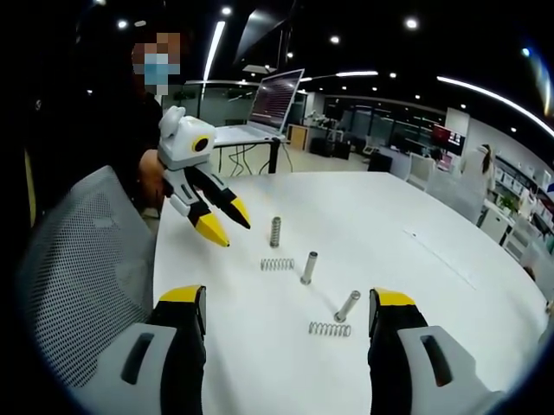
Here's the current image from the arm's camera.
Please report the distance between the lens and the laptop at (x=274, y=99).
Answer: I'd say 0.576 meters.
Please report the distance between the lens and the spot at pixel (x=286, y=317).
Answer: I'd say 0.207 meters.
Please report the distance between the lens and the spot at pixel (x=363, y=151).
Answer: I'd say 4.751 meters.
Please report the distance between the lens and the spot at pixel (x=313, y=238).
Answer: I'd say 0.363 meters.
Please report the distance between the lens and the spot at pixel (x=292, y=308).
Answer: I'd say 0.221 meters.
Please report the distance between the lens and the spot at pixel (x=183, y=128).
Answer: I'd say 0.192 meters.
